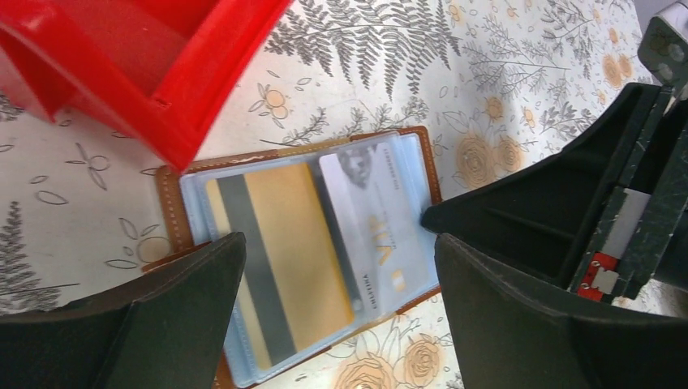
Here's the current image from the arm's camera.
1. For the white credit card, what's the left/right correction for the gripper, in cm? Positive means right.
+1.8
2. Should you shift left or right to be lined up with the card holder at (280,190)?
left
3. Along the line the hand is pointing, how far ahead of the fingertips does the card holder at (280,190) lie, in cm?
3.0
